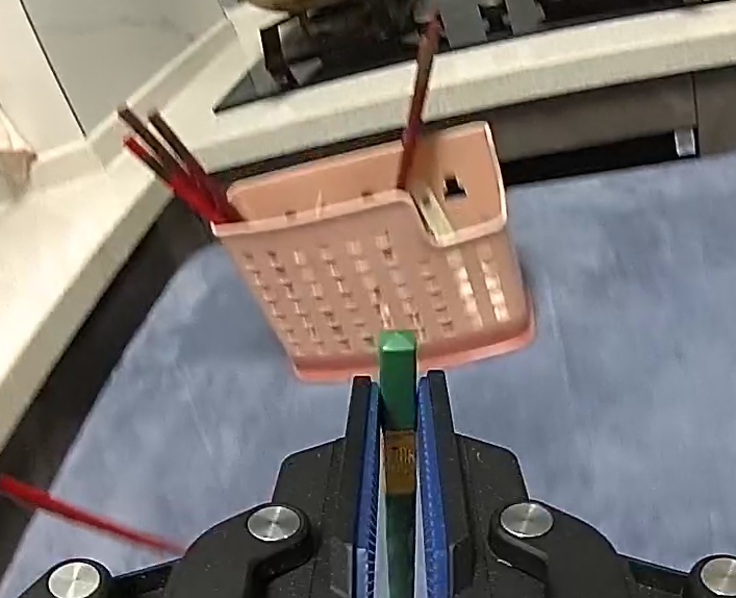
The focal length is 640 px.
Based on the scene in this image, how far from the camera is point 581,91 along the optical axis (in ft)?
2.288

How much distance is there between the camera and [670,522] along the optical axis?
308 millimetres

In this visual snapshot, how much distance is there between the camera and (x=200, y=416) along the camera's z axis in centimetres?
50.4

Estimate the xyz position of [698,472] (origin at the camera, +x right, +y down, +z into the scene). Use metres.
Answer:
(0.184, 0.102, 0.322)

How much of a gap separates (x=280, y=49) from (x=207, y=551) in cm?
100.4

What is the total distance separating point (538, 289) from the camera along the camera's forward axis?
483mm

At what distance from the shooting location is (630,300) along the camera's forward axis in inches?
17.28

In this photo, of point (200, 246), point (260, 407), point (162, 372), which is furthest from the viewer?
point (200, 246)

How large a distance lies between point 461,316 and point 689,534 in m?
0.208

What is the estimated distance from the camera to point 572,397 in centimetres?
39.7

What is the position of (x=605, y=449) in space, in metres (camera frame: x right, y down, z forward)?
(0.139, 0.092, 0.359)

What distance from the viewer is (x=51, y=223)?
79.8 cm

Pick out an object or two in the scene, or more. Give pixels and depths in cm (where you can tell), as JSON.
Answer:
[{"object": "green chopstick", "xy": [400, 539]}, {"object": "basket", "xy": [387, 268], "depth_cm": 40.8}, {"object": "red chopstick", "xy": [83, 517]}]

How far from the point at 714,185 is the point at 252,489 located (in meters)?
0.446

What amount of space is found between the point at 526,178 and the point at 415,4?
0.461 meters

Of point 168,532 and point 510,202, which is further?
point 510,202

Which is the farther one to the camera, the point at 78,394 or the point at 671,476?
the point at 78,394

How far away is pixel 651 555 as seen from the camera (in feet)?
0.980
